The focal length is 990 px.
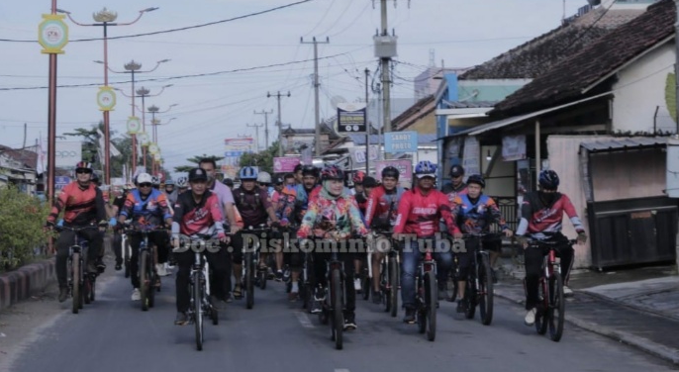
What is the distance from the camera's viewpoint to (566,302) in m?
14.9

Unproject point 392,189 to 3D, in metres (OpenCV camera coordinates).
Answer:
(0.76, 0.05, 14.17)

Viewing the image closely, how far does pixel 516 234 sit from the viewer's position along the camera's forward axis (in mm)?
11377

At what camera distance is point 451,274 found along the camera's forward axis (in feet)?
46.0

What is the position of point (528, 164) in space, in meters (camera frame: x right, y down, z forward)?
(4.05, -0.46, 21.28)

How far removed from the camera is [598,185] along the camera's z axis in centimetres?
1899

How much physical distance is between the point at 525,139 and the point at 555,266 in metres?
10.4

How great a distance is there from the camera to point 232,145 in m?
78.8

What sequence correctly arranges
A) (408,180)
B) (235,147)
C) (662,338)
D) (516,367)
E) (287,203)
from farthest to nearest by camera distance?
(235,147), (408,180), (287,203), (662,338), (516,367)

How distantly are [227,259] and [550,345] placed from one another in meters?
3.78

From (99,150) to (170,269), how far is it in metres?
29.4

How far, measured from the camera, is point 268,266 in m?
16.7

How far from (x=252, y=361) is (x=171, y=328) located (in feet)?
9.00

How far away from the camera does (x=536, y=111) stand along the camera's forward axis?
21623 millimetres

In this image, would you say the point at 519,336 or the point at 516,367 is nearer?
the point at 516,367

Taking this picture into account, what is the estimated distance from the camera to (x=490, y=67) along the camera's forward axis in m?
38.5

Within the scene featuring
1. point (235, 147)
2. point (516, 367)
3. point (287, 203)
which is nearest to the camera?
point (516, 367)

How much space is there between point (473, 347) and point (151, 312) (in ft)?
17.2

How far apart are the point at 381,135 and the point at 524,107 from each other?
2284 cm

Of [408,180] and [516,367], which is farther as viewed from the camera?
[408,180]

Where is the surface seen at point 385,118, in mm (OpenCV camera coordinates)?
(1463, -2155, 31478)

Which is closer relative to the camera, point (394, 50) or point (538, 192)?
point (538, 192)

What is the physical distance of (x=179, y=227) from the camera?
36.2 feet
